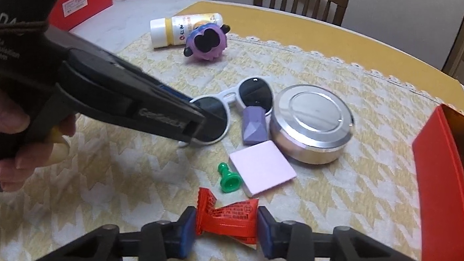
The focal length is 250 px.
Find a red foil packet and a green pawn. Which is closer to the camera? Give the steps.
Red foil packet: pixel (229, 216), depth ~ 14.0 cm
Green pawn: pixel (228, 180), depth ~ 18.9 cm
Compare the depths: 14.0 < 18.9
Answer: red foil packet
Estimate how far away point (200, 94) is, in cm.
27.0
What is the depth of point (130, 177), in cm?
19.6
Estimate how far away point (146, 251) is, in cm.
7.2
